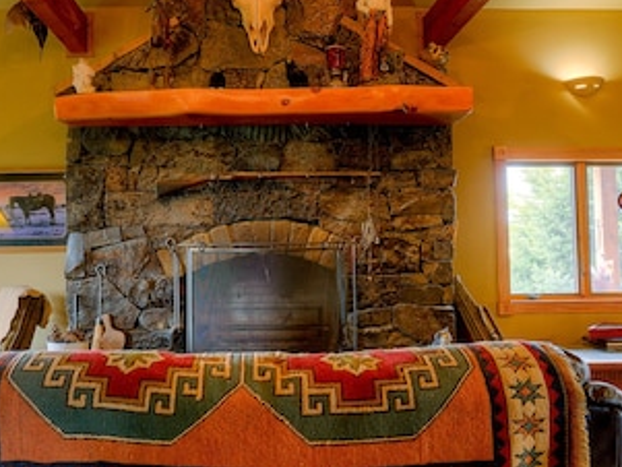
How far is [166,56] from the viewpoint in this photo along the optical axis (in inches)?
154

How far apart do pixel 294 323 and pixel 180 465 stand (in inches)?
105

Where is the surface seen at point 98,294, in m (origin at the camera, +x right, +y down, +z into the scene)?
(-1.36, 0.39, 3.91)

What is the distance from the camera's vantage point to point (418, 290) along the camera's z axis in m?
4.12

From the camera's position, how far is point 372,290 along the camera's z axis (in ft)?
13.3

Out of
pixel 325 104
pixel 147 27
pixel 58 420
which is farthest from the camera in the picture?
pixel 147 27

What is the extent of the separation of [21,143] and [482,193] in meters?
3.56

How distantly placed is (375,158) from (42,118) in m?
2.56

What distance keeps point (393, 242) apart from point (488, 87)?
172 cm

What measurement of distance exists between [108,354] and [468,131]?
4096 millimetres

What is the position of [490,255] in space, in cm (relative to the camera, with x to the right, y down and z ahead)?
(136, 16, 499)

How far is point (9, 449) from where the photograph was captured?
129 centimetres

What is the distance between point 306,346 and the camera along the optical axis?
3967 mm

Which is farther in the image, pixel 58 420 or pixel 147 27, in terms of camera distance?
pixel 147 27

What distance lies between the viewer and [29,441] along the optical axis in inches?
50.9

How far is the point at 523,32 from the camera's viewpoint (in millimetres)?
5053

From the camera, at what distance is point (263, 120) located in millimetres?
3840

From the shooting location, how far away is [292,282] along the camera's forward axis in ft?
13.2

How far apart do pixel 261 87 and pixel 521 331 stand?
108 inches

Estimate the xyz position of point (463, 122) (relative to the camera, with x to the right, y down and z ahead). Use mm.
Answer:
(1162, -859, 4962)

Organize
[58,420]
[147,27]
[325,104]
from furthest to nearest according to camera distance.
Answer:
[147,27] > [325,104] > [58,420]

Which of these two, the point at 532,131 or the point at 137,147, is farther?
the point at 532,131
